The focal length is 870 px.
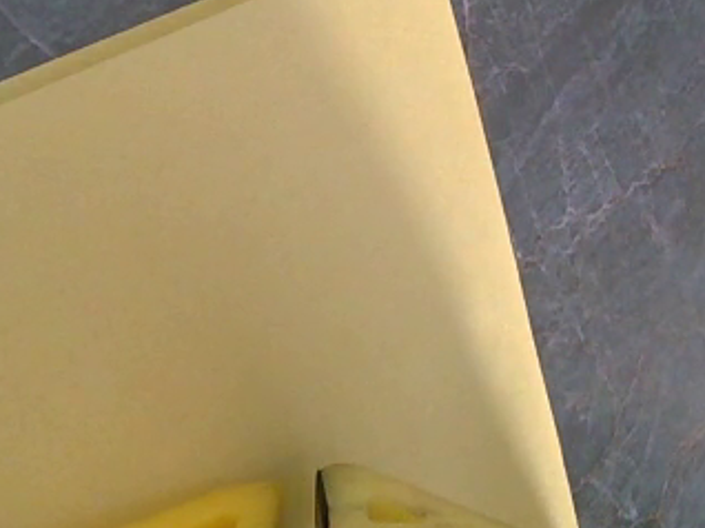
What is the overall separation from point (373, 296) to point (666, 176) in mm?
73

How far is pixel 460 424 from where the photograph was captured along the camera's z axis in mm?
120

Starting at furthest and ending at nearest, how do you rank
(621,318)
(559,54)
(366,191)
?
(621,318), (559,54), (366,191)

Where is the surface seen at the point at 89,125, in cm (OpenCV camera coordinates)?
(-2.4, -1.3, 7.7)

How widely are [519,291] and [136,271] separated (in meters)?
0.06

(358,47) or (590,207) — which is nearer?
(358,47)

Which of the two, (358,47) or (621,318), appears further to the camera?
(621,318)

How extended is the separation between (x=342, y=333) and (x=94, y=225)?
35 millimetres

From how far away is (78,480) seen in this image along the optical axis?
8.1 cm

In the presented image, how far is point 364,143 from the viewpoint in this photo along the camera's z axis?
102mm

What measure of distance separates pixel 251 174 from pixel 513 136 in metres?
0.05

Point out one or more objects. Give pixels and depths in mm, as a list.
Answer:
- flat panel (98,325): 80 mm

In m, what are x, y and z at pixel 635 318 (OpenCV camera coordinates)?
(0.047, 0.009, 0.152)

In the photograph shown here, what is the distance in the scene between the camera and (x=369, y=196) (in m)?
0.10

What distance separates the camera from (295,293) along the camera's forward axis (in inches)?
3.81

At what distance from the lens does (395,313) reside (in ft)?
0.36

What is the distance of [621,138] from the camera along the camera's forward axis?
5.63 inches

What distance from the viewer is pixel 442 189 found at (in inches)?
4.42
